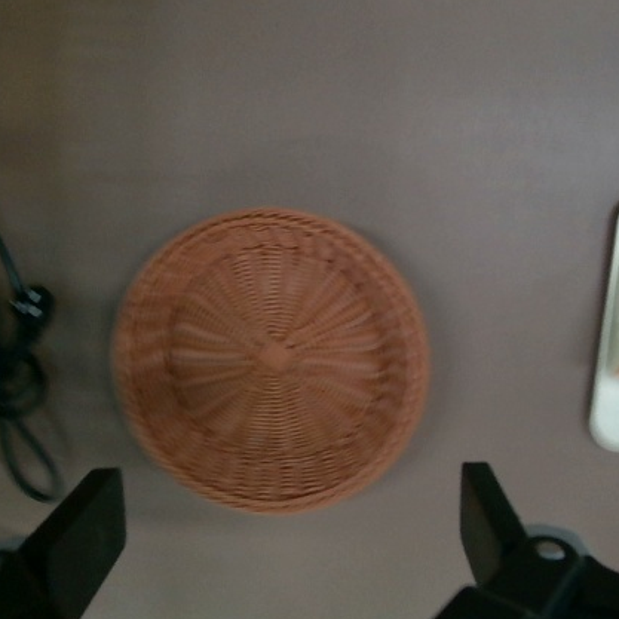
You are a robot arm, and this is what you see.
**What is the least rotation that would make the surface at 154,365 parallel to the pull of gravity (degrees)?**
34

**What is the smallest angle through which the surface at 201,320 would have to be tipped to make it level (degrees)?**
5

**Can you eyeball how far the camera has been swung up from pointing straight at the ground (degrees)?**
12

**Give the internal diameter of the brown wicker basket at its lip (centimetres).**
27

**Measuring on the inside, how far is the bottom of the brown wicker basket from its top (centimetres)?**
4

